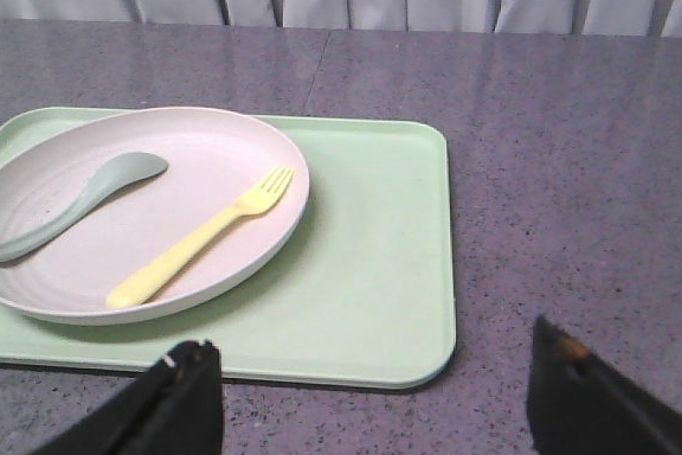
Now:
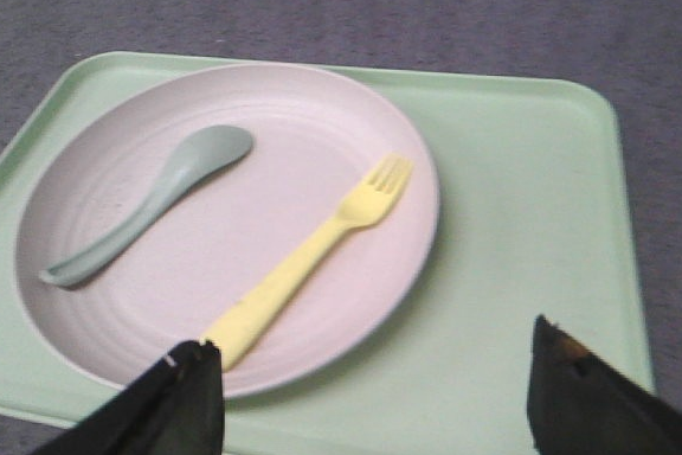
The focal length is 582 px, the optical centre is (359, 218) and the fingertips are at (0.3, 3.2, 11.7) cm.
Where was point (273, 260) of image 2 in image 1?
[177, 240]
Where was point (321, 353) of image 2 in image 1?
[207, 294]
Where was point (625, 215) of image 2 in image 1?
[450, 204]
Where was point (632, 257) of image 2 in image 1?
[452, 230]
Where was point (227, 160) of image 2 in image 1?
[144, 176]
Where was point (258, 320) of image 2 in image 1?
[162, 276]
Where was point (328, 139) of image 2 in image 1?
[229, 161]
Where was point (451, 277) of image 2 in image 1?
[320, 246]
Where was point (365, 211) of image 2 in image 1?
[255, 205]
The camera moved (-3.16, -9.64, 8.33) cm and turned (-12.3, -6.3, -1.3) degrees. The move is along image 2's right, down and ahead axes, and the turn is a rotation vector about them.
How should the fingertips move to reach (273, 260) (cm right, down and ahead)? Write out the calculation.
Match in image 1: (177, 240)
Lens distortion: small
Corrected for the turn = (177, 240) rotated by (12.3, 6.3, 1.3) degrees = (244, 112)
Disparity in y = 112 − 260 = -148 px
Pixels from centre = 112 − 218 = -106 px
Depth = (focal length × move down − pixels from centre × move ahead) / disparity = (582 × (-9.64) − (-106) × 8.33) / (-148) = (-5610.48 − (-882.98)) / (-148) = -4727.5 / (-148) = 31.9 cm
Right of the camera = (x − centre x) × depth / focal length = (273 − 359) × 31.9 / 582 = -4.7 cm
Down from the camera = (y − centre y) × depth / focal length = (260 − 218) × 31.9 / 582 = 2.3 cm
From the fingertips = (right, down, depth) − fingertips = (-4.7, 2.3, 31.9) − (0.3, 3.2, 11.7) = (-5.0, -0.9, 20.2) cm
Is that point where the fingertips would close? no
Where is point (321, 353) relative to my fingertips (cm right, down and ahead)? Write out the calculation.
Match in image 1: (207, 294)
Lens distortion: small
Corrected for the turn = (207, 294) rotated by (12.3, 6.3, 1.3) degrees = (274, 165)
Disparity in y = 165 − 353 = -188 px
Pixels from centre = 165 − 218 = -53 px
Depth = (focal length × move down − pixels from centre × move ahead) / disparity = (582 × (-9.64) − (-53) × 8.33) / (-188) = (-5610.48 − (-441.49)) / (-188) = -5168.99 / (-188) = 27.5 cm
Right of the camera = (x − centre x) × depth / focal length = (321 − 359) × 27.5 / 582 = -1.8 cm
Down from the camera = (y − centre y) × depth / focal length = (353 − 218) × 27.5 / 582 = 6.4 cm
From the fingertips = (right, down, depth) − fingertips = (-1.8, 6.4, 27.5) − (0.3, 3.2, 11.7) = (-2.1, 3.2, 15.8) cm
Is that point where the fingertips would close? no
